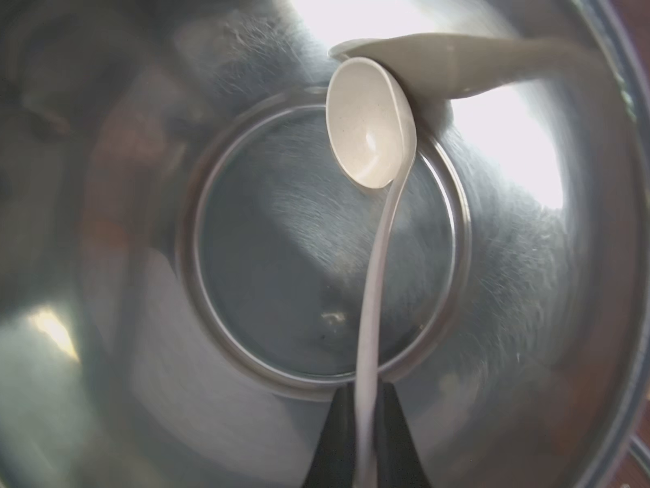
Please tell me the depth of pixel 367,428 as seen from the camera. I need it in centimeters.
Around 7.2 centimeters.

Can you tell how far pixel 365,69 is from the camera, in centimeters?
13.1 centimeters, roughly.

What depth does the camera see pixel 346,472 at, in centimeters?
6.0 centimeters, roughly.

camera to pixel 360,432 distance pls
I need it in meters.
Depth: 0.071 meters.

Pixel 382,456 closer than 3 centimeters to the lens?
No.

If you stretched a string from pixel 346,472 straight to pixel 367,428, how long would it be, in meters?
The distance is about 0.013 meters.

